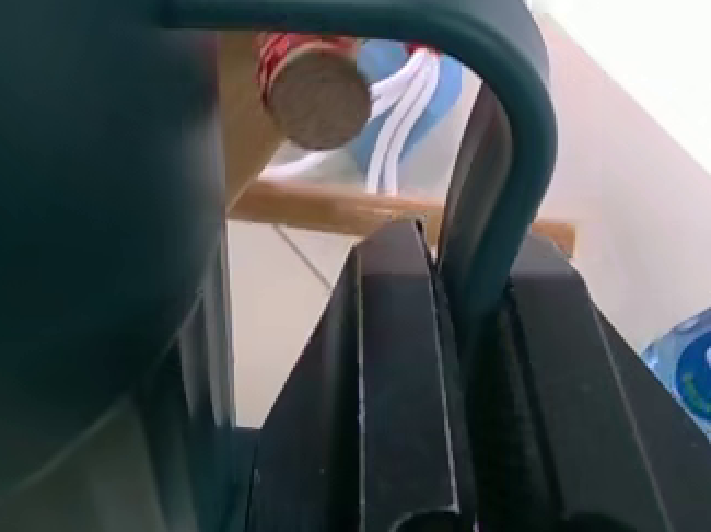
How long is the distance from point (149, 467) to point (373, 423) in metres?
0.036

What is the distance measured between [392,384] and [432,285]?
1.3 cm

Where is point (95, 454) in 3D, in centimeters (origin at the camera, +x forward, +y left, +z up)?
(8.1, 2.4, -1.8)

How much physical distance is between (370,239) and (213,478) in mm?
44

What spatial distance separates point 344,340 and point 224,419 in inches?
1.67

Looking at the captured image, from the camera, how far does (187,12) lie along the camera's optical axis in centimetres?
6.2

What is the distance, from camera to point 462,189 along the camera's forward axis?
0.249ft

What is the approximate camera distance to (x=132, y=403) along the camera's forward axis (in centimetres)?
8.2

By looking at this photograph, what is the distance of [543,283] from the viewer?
0.245ft

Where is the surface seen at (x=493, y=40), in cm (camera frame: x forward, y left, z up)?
(6.0, -1.0, 1.6)

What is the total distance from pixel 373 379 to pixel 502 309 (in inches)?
0.56

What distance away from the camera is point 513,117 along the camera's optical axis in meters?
0.063

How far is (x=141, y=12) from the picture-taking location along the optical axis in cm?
6.1

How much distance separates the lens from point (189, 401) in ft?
0.303

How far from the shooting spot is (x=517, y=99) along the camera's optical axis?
0.203ft

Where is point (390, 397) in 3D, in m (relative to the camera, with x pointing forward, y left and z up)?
(0.066, -0.003, -0.010)

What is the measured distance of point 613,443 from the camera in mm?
64
